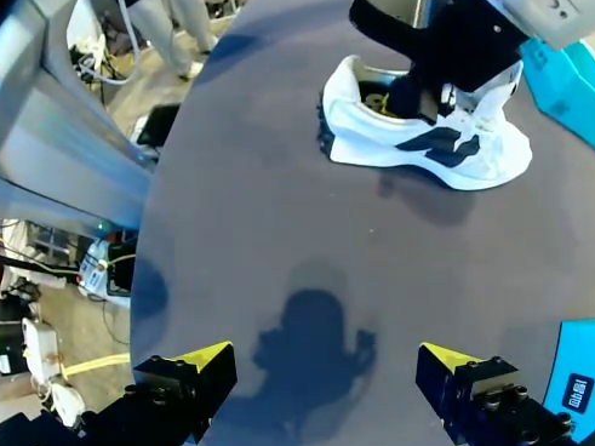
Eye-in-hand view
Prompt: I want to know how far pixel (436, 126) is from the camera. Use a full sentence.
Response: The distance between the lens and pixel (436, 126) is 206 millimetres.

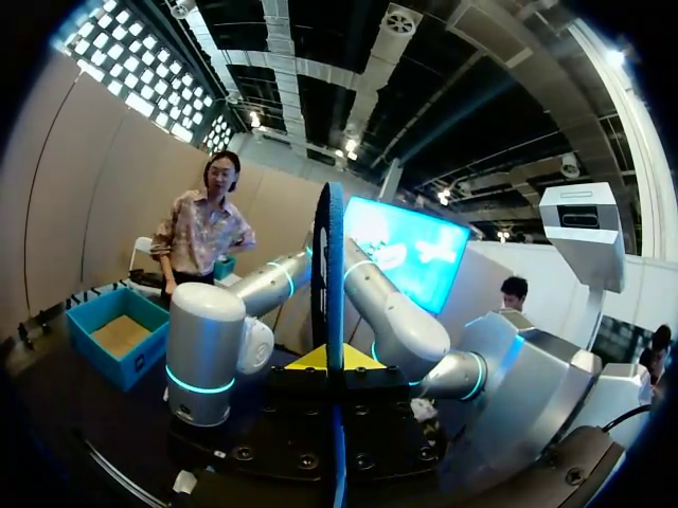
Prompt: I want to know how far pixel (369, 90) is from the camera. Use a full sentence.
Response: The distance between the lens and pixel (369, 90) is 3636 millimetres.

